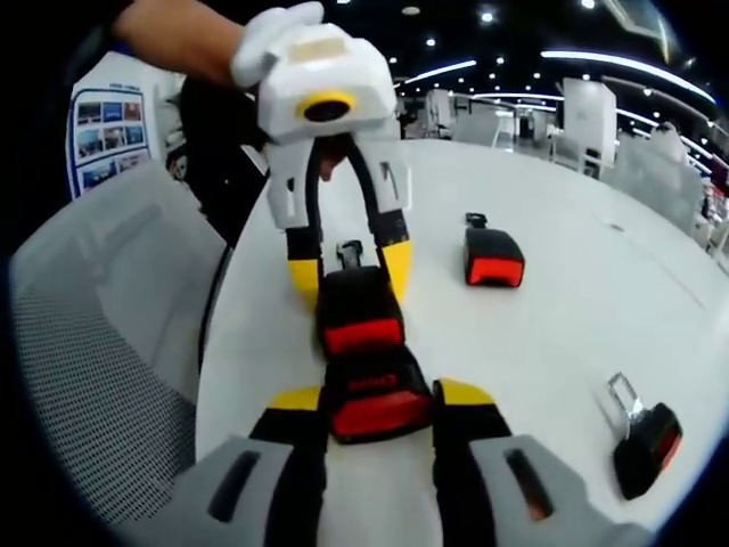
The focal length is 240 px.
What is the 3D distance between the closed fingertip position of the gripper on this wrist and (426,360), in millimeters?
34

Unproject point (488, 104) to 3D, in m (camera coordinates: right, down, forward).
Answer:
(2.880, -4.412, 4.330)

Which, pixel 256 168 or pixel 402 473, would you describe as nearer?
pixel 402 473

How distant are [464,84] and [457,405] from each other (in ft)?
22.588

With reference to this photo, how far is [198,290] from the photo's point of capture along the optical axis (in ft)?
0.740

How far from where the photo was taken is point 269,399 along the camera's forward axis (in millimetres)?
125

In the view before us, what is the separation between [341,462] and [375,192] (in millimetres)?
160

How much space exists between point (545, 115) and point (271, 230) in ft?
21.274

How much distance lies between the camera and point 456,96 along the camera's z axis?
4563mm

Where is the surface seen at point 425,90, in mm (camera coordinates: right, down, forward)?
(1344, -4868, 4670)

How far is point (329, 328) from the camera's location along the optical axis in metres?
0.128

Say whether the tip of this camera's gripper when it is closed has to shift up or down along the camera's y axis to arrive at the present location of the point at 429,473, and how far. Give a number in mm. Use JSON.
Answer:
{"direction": "down", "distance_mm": 30}

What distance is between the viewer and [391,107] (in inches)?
3.98

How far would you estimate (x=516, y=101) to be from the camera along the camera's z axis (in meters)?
3.882

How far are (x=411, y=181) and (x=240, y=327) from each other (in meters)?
0.430

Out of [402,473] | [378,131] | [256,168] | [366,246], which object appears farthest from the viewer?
[256,168]

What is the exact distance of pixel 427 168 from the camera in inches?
23.22

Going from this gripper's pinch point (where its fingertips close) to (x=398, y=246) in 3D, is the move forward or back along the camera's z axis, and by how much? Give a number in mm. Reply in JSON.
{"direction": "forward", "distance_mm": 37}

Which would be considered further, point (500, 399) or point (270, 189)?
point (270, 189)

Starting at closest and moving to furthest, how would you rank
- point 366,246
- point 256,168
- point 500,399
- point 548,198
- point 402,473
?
point 402,473, point 500,399, point 366,246, point 548,198, point 256,168

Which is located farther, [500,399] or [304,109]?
[500,399]

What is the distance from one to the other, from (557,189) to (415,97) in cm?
635.1

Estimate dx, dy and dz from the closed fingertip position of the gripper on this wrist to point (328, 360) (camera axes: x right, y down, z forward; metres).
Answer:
(-0.029, -0.017, 0.003)

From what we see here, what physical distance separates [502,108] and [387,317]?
6.710 meters

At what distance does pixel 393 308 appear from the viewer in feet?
0.457

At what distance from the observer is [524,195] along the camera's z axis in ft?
1.248

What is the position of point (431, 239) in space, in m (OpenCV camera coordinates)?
(0.064, -0.045, 0.259)
